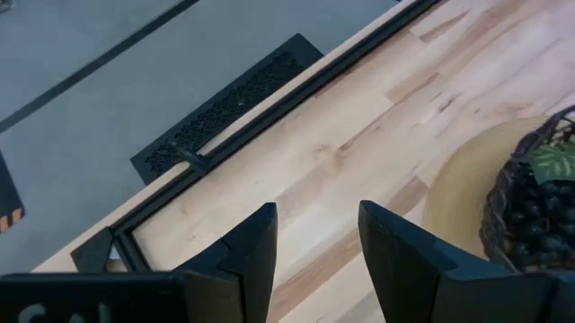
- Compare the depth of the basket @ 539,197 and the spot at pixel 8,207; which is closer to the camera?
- the basket @ 539,197
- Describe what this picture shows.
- Two black gripper fingers reach over a light wooden tabletop with a black strip along its edge, with a dark basket on a round tan base at the right and a grey floor beyond the table.
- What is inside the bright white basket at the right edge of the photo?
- The basket is dark rather than white, and it holds small, dark, round items with something green.
